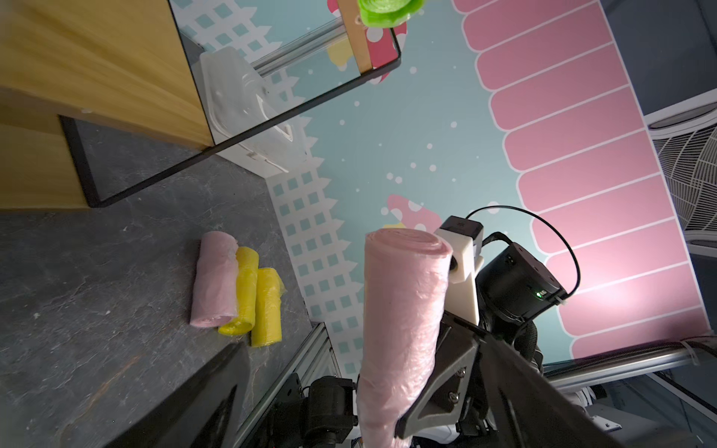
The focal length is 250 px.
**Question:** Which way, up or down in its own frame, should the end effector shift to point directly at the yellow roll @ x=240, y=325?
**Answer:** down

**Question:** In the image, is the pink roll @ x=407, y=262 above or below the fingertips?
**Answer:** above

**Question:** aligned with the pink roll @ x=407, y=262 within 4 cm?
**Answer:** yes

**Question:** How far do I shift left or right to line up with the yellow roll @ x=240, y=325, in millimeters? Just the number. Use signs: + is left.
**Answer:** 188

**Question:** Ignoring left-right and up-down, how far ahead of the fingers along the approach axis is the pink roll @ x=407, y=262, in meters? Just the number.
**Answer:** 0.049

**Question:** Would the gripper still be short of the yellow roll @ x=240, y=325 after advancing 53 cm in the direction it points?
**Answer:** no

